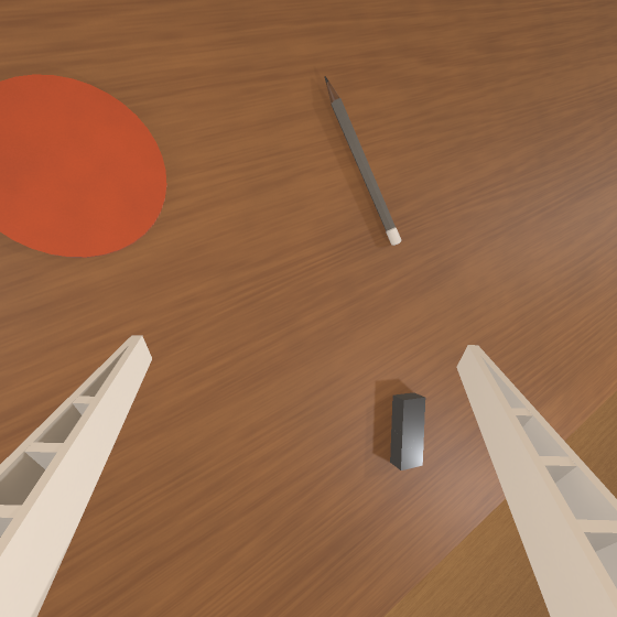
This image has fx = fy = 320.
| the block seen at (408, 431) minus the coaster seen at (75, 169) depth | 0.095 metres. |
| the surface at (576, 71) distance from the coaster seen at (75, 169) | 0.517 metres. |
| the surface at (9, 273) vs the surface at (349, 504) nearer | The surface at (9, 273). |
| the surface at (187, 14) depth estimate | 0.206 metres. |
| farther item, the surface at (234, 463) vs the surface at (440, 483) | The surface at (440, 483). |
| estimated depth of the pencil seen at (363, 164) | 0.254 metres. |
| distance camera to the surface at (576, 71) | 0.372 metres. |
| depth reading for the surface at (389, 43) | 0.268 metres. |
